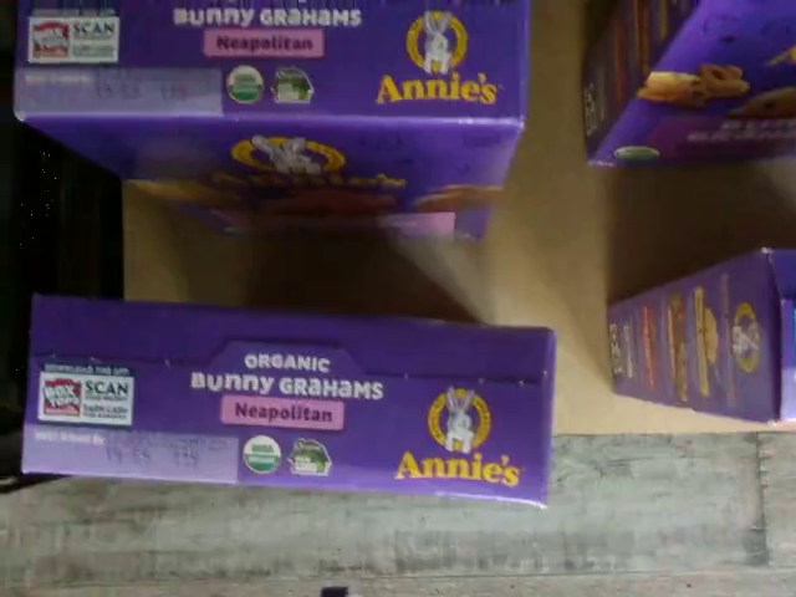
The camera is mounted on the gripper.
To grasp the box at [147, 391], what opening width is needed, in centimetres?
4.4 cm
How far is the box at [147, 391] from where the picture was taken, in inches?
7.6 in
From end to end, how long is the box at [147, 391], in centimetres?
13.4 cm
